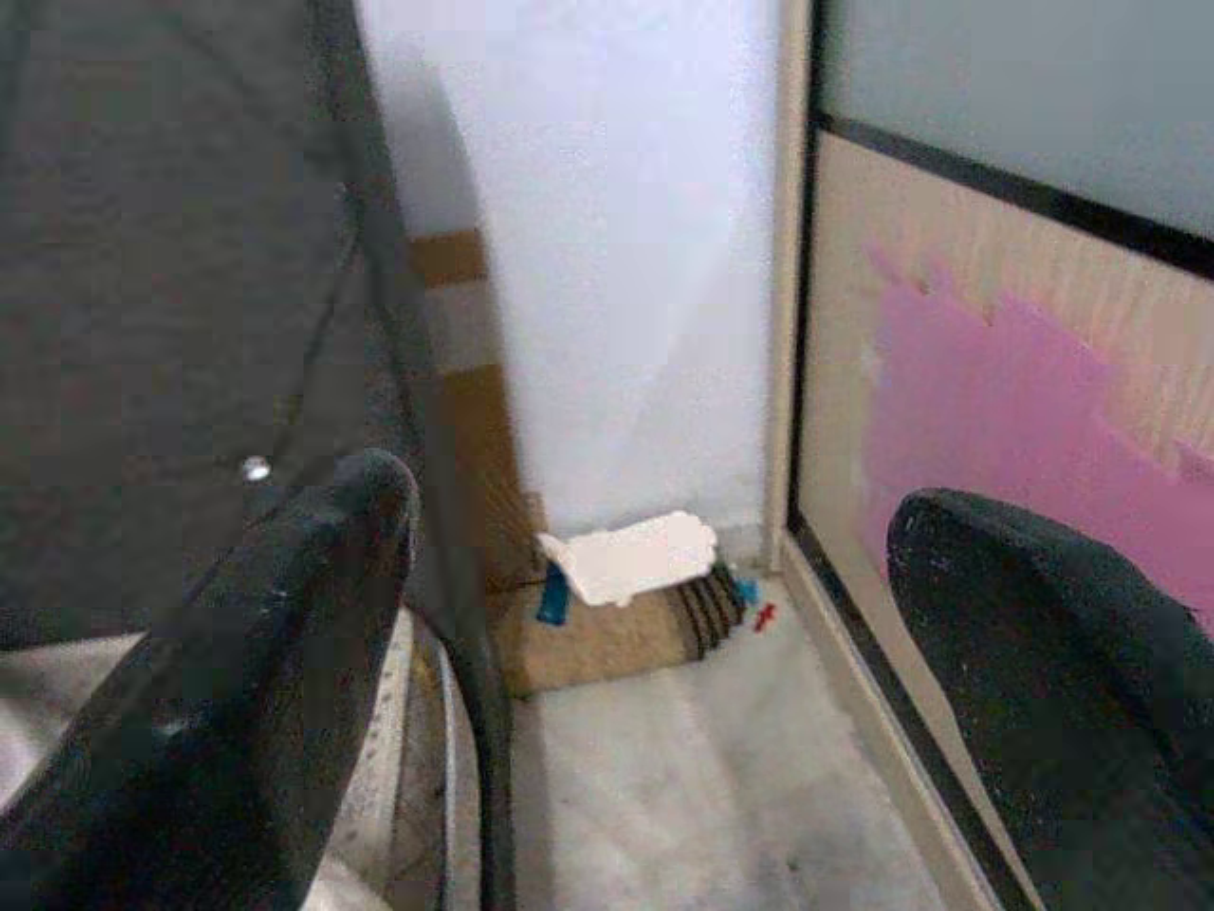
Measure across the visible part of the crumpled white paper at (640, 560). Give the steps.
Real size ~ 22.5 cm
Edge pixels: (563, 573), (715, 548)
Size in pixels = sqrt((715 - 563)**2 + (573 - 548)**2) = 154 px
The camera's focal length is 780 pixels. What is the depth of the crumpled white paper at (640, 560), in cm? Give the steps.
Distance from the camera = focal length * real size / size in pixels = 780 * 22.5 / 154 = 114.0 cm
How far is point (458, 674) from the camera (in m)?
0.759
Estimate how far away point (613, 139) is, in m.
0.931
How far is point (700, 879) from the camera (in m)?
0.842
